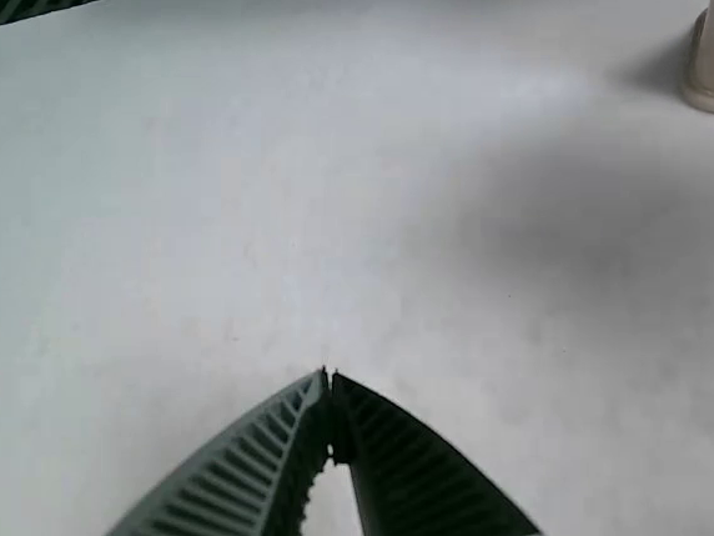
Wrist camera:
the depth at the point at (x=272, y=14)? Use cm. -> Approximately 37.3 cm.
Can you tell me which is farther away, the point at (x=435, y=246) or the point at (x=418, y=94)? -> I'd go with the point at (x=418, y=94).
Quick sanity check: the point at (x=129, y=245) more than 10 cm out from the camera? Return a boolean. -> True
Find the depth of the point at (x=436, y=106). Use cm. -> Estimated at 28.3 cm.
How far is the point at (x=129, y=245) from the point at (x=435, y=246)? Use cm. -> 15.7 cm
Compute the norm of the vector from the point at (x=436, y=106) to the point at (x=56, y=530). Use cm. -> Around 24.6 cm.
Along the viewing direction, how far away is the point at (x=652, y=143)? Use cm. -> Approximately 23.7 cm.
How far off is the point at (x=56, y=530) from whoever took this picture? Use cm. -> It's roughly 21.1 cm from the lens.
